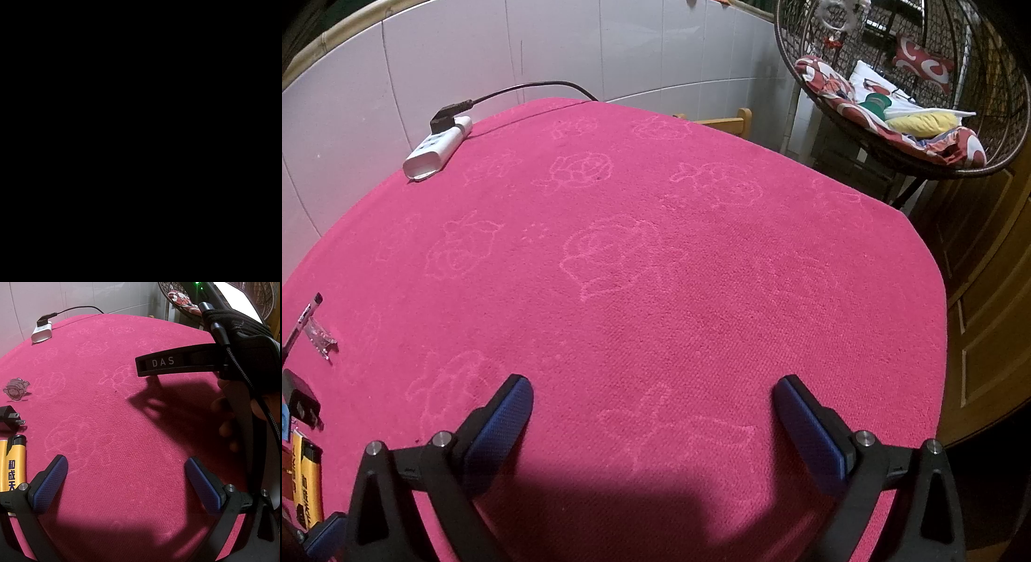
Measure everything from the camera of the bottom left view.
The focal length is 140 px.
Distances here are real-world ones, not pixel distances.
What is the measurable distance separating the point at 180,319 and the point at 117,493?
222.9cm

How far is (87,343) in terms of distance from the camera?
0.23m

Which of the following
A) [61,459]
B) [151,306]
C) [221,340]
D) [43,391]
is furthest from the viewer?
[151,306]

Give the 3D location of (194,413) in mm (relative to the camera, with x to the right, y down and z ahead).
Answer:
(59, -9, 148)

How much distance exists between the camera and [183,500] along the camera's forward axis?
0.322ft

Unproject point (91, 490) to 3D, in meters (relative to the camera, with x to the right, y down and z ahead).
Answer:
(-0.037, 0.054, 0.097)

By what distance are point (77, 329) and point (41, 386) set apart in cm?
23.9

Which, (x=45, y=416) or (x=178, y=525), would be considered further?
(x=45, y=416)

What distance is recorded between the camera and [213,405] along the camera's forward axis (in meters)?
0.13

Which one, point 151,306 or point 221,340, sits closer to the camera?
point 221,340

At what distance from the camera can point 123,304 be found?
26.91 inches

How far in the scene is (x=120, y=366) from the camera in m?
0.19

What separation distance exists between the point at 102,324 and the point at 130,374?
246mm

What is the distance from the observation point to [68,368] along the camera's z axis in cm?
18.2

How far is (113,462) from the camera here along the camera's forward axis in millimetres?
112

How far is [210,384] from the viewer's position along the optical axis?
0.18 meters

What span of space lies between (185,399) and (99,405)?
0.10m

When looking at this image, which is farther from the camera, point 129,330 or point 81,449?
point 129,330

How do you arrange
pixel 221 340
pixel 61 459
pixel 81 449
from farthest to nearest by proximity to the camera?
pixel 81 449
pixel 61 459
pixel 221 340

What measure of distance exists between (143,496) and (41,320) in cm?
46.4

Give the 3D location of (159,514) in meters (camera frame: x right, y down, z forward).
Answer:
(0.016, 0.070, 0.091)

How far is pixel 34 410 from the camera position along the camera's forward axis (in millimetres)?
134

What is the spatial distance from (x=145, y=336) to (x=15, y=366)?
0.28m
